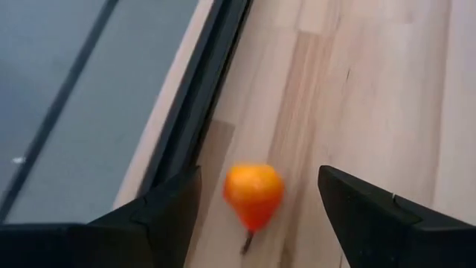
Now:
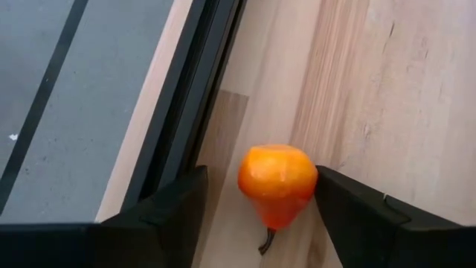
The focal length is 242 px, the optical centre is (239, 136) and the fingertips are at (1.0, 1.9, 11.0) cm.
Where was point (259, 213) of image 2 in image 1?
[241, 218]
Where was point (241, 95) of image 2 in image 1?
[229, 124]
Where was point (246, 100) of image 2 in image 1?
[233, 128]
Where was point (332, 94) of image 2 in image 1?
[301, 123]
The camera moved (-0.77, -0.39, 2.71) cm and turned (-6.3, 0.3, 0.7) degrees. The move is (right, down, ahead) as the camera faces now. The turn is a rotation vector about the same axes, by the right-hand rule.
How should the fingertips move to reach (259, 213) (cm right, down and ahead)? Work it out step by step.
Match in image 1: (241, 218)
Lens distortion: small
Without the rotation = (241, 218) rotated by (6.3, -0.3, -0.7) degrees = (241, 189)
Shift in y = 189 - 213 = -24 px
Pixels from centre = 189 - 136 = 53 px
Depth = (focal length * move down - pixels from centre * move ahead) / shift = (242 * (-0.39) - 53 * 2.71) / (-24) = (-94.38 - 143.63) / (-24) = -238.01 / (-24) = 9.9 cm
Right of the camera = (x - centre x) * depth / focal length = (259 - 239) * 9.9 / 242 = 0.8 cm
Down from the camera = (y - centre y) * depth / focal length = (213 - 136) * 9.9 / 242 = 3.2 cm
Offset = (right, down, depth) - fingertips = (0.8, 3.2, 9.9) - (1.0, 1.9, 11.0) = (-0.2, 1.3, -1.1) cm
Would closing now pinch that exact spot? yes
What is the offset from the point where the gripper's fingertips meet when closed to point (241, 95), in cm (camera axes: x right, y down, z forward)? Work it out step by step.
Match in image 1: (229, 124)
Lens distortion: small
Without the rotation = (229, 124) rotated by (6.3, -0.3, -0.7) degrees = (227, 97)
Shift in x = 227 - 241 = -14 px
Pixels from centre = 227 - 239 = -12 px
Depth = (focal length * move right - pixels from centre * move ahead) / shift = (242 * (-0.77) - (-12) * 2.71) / (-14) = (-186.34 - (-32.52)) / (-14) = -153.82 / (-14) = 11.0 cm
Right of the camera = (x - centre x) * depth / focal length = (241 - 239) * 11.0 / 242 = 0.1 cm
Down from the camera = (y - centre y) * depth / focal length = (95 - 136) * 11.0 / 242 = -1.9 cm
Offset = (right, down, depth) - fingertips = (0.1, -1.9, 11.0) - (1.0, 1.9, 11.0) = (-0.9, -3.8, 0.0) cm
Would closing now pinch that exact spot? no
